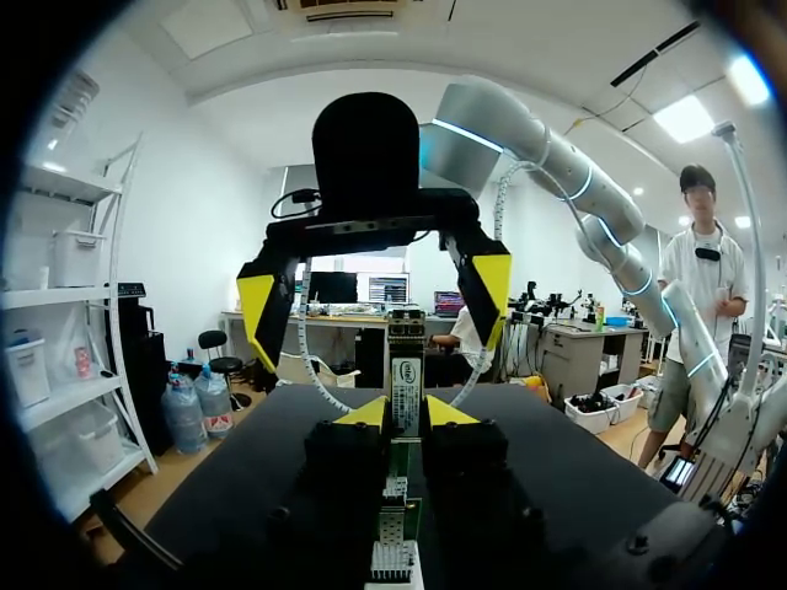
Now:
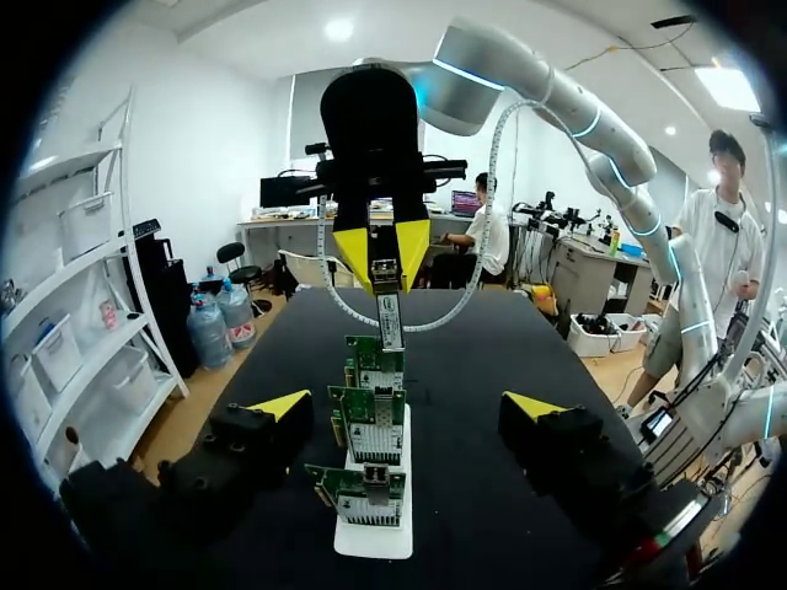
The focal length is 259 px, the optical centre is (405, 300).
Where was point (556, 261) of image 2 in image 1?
[543, 349]
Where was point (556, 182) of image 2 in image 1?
[536, 271]
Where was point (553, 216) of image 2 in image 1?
[537, 306]
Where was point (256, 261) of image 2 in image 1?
[238, 353]
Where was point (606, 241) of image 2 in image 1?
[591, 319]
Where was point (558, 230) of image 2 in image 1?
[543, 318]
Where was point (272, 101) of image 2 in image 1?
[263, 192]
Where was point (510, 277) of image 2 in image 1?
[498, 373]
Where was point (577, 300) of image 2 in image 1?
[569, 383]
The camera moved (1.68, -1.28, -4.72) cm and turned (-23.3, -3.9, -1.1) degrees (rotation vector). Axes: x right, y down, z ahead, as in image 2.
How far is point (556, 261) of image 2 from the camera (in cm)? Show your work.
In image 1: (543, 349)
Lens distortion: too large to triangulate
Depth by eye ≈ 190.9 cm
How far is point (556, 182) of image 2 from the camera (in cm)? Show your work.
In image 1: (536, 271)
Lens distortion: too large to triangulate
Depth by eye ≈ 254.6 cm
